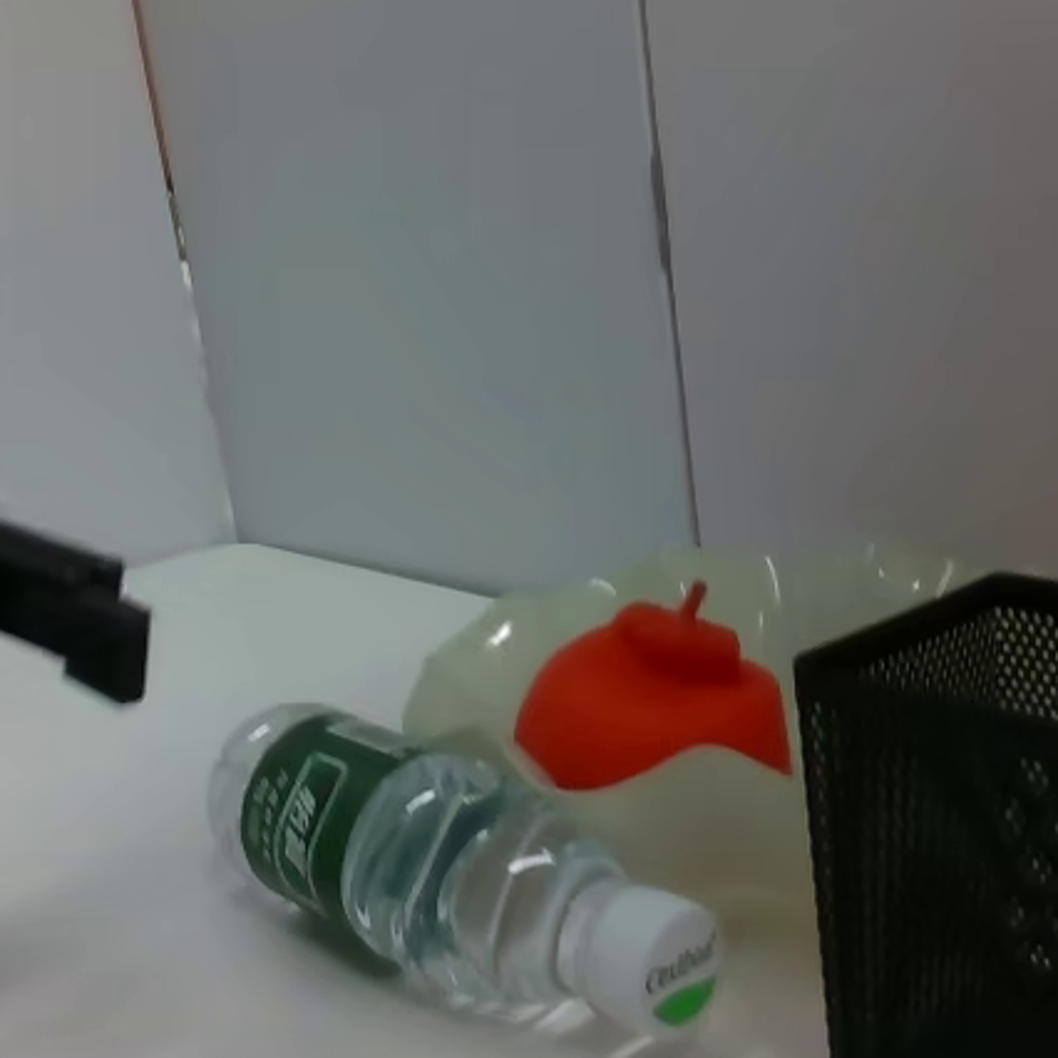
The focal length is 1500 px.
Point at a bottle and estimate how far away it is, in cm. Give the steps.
Pixel: (433, 863)
Edges: (402, 978), (523, 782)
Span in pixels = sqrt((523 - 402)^2 + (978 - 782)^2) = 230 px
True span: about 6.1 cm
Depth = focal length * true span / span in pixels = 1500 * 6.1 / 230 = 39.8 cm
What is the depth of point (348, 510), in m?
0.86
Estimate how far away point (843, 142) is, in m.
0.53
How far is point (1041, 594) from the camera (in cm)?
33.9
